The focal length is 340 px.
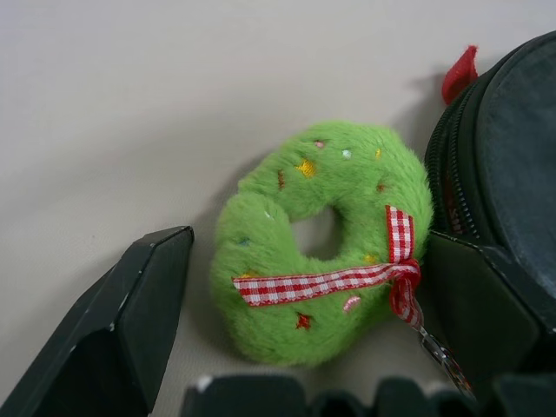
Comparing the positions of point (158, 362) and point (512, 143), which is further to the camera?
point (512, 143)

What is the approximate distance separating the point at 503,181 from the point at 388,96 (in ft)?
0.203

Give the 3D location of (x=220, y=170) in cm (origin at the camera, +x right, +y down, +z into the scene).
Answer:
(-2.0, -1.3, 11.7)

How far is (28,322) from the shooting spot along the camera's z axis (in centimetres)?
8.9

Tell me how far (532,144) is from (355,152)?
5.9 centimetres

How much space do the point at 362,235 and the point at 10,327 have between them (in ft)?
0.314

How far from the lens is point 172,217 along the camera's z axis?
0.354 ft

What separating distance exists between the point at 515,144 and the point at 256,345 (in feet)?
0.321

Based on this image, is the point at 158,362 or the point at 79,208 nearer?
the point at 158,362

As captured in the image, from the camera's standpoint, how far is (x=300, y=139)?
10.1 centimetres

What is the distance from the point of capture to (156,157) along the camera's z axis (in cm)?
11.5

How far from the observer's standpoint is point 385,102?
0.141 metres

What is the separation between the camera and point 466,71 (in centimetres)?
13.9

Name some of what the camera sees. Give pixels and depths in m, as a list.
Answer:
- fuzzy green plush wreath [325,239]: 0.111 m

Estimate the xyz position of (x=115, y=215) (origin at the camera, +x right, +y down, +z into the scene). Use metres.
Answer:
(-0.050, 0.002, 0.105)

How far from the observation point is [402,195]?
0.315 ft

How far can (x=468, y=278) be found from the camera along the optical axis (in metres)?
0.076
